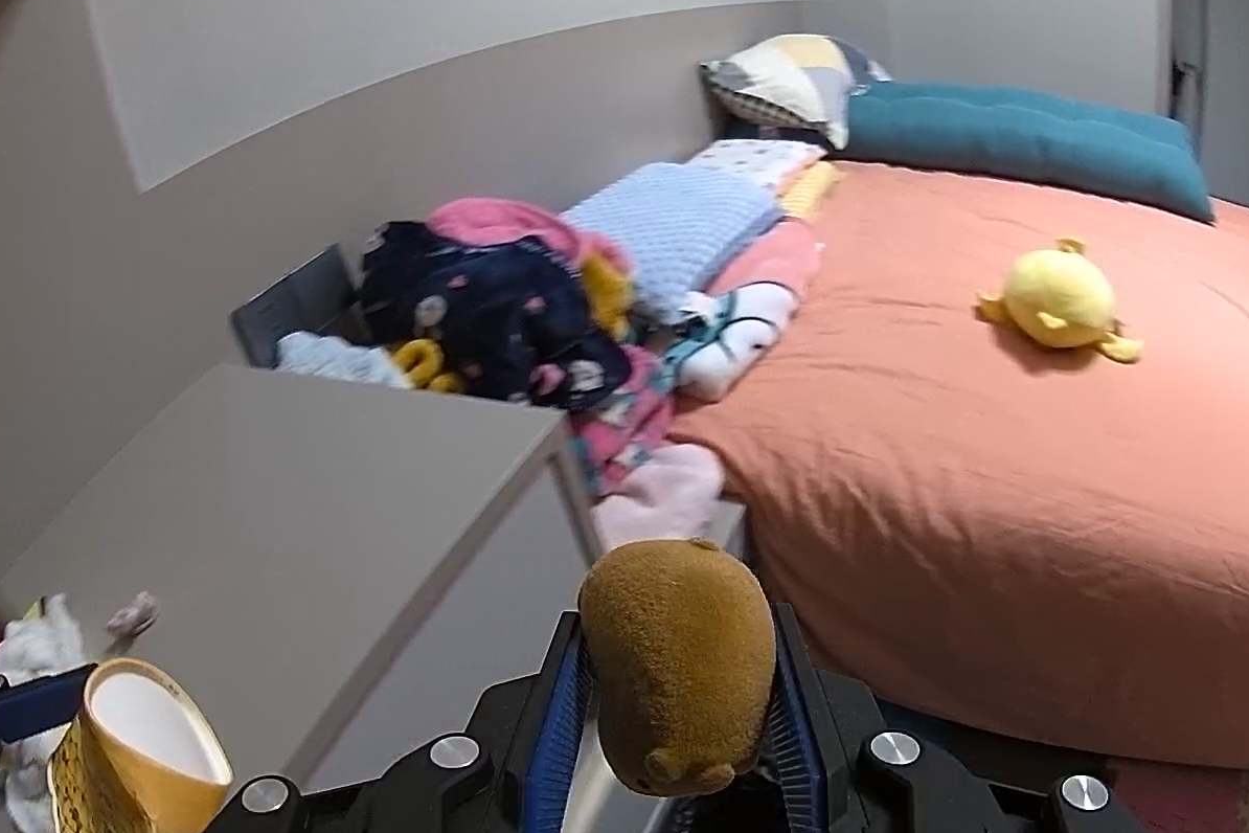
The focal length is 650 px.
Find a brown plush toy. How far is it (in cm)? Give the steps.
Pixel: (678, 627)
Opposite edges: (595, 679), (774, 651)
Size in pixels = √((774 − 595)² + (679 − 651)²) = 181 px
Actual size ≈ 3.0 cm
Distance from the camera = focal length × actual size / size in pixels = 650 × 3.0 / 181 = 10.8 cm
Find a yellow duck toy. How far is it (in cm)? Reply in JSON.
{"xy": [1056, 296], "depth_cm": 80.1}
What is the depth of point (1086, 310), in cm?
78.8
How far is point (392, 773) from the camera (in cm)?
7.2
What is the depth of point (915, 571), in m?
0.713
